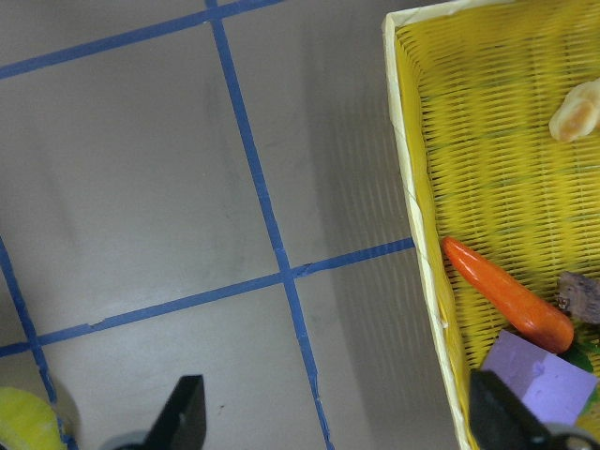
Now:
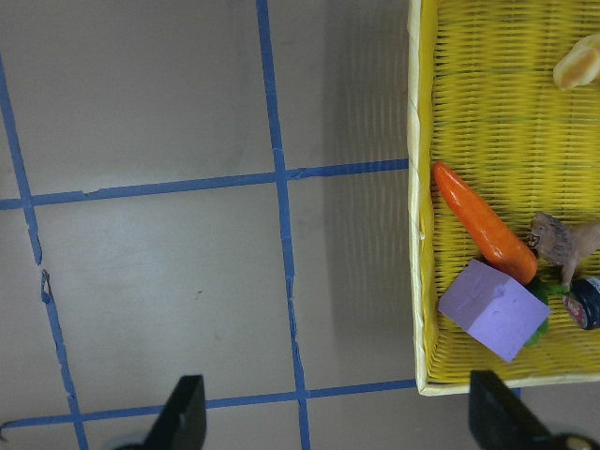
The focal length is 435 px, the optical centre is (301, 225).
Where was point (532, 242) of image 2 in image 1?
[562, 305]
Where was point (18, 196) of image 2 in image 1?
[24, 339]
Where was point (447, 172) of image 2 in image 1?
[458, 246]
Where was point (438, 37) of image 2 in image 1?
[423, 114]
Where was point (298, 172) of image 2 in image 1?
[304, 269]
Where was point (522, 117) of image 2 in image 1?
[525, 176]
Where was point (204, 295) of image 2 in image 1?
[227, 409]
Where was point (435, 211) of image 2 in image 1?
[453, 286]
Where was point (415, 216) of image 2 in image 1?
[433, 304]
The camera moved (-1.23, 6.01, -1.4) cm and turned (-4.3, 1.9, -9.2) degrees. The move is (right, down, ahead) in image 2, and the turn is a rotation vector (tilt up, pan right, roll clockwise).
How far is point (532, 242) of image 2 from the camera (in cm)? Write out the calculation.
Same point in image 1: (562, 305)
Lens distortion: small
Corrected for the turn = (562, 305) rotated by (4.3, -1.9, 9.2) degrees = (526, 309)
Shift in y = 309 − 242 = 67 px
Pixels from centre = 309 − 225 = 84 px
Depth = (focal length × move down − pixels from centre × move ahead) ÷ shift = (435 × 6.01 − 84 × (-1.4)) ÷ 67 = (2614.35 − (-117.6)) ÷ 67 = 2731.95 ÷ 67 = 40.8 cm
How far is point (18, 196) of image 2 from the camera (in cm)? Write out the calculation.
Same point in image 1: (24, 339)
Lens distortion: small
Corrected for the turn = (24, 339) rotated by (4.3, -1.9, 9.2) degrees = (-5, 260)
Shift in y = 260 − 196 = 64 px
Pixels from centre = 260 − 225 = 35 px
Depth = (focal length × move down − pixels from centre × move ahead) ÷ shift = (435 × 6.01 − 35 × (-1.4)) ÷ 64 = (2614.35 − (-49)) ÷ 64 = 2663.35 ÷ 64 = 41.6 cm
